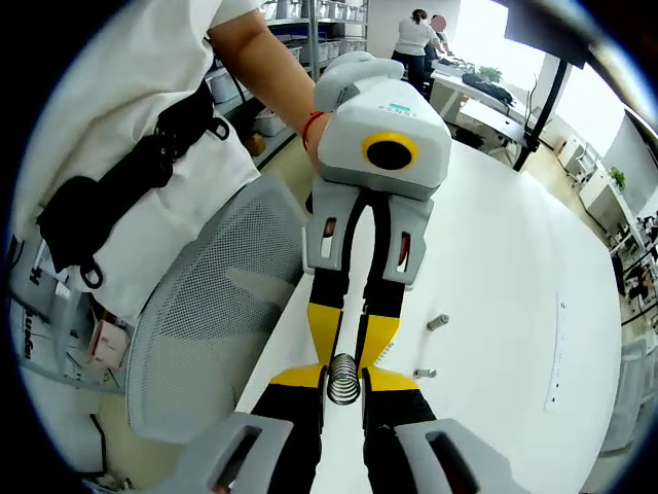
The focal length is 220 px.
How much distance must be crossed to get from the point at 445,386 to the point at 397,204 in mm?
297

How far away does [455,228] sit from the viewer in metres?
0.41

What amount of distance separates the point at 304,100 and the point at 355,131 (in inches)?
5.92

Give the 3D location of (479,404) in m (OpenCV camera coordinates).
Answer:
(0.235, 0.235, 0.252)

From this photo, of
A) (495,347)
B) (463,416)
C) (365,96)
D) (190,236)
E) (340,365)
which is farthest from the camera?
(495,347)

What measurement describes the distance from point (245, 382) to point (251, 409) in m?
0.06

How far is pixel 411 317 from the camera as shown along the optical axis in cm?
32.8

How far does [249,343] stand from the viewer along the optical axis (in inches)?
12.91

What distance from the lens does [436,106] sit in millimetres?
1858

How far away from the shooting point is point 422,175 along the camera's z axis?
10.7 centimetres

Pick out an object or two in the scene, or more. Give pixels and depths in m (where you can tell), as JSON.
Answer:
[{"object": "grey mesh chair", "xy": [207, 330]}, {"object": "spring", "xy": [342, 378], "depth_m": 0.101}]

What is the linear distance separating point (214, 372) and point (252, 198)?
26.7cm

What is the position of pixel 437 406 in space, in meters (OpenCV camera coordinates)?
(0.152, 0.218, 0.260)

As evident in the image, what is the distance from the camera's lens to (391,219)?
13.7 cm

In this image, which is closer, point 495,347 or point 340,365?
point 340,365

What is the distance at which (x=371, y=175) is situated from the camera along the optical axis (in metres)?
0.12

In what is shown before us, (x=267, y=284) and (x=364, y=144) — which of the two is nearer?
(x=364, y=144)

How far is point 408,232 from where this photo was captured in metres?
0.14
